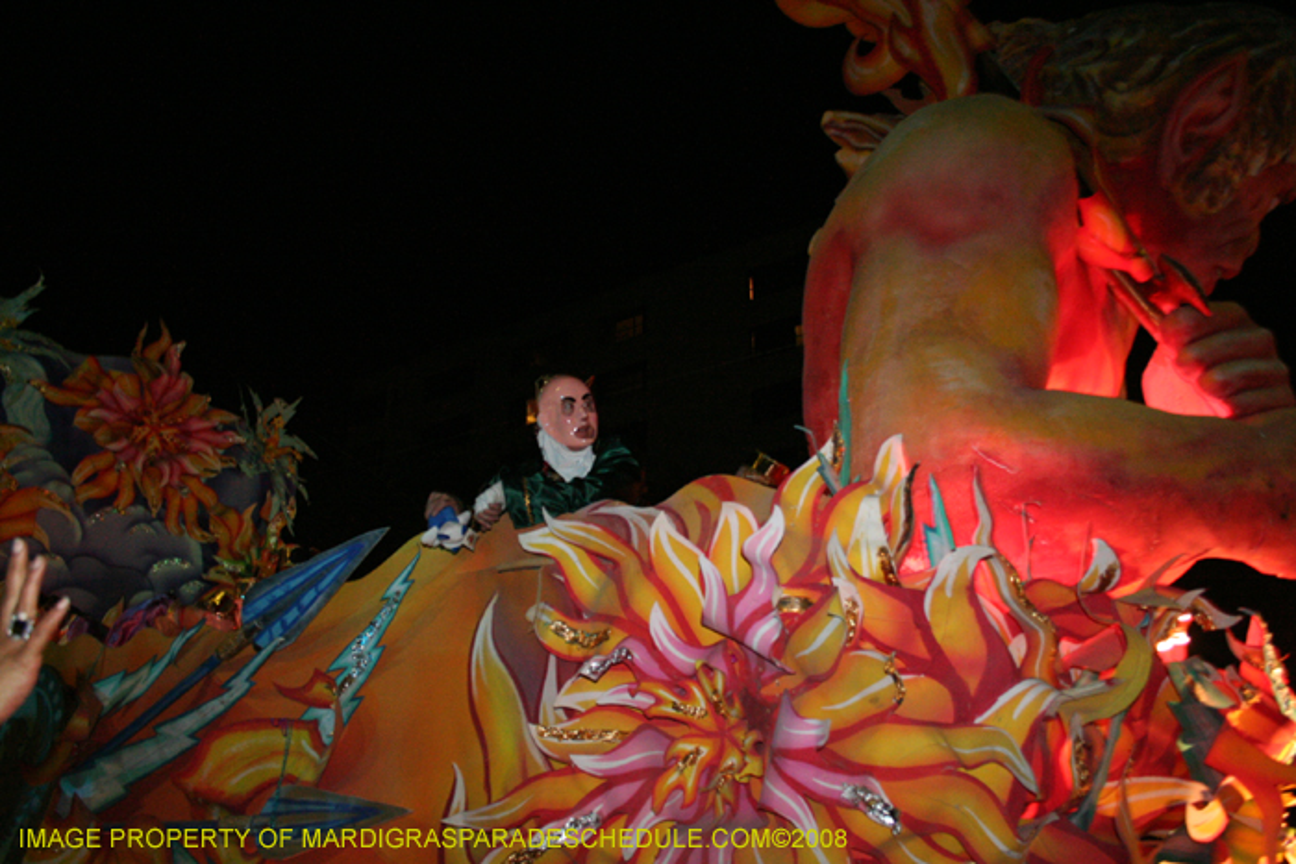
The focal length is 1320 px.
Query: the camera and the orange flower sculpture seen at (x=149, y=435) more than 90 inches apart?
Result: Yes
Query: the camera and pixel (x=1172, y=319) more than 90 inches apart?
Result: Yes
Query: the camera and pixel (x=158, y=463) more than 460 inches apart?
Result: No
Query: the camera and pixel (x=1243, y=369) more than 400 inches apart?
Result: No
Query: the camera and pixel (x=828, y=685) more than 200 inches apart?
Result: No
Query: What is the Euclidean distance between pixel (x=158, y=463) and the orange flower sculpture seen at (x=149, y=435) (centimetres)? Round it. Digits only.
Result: 11
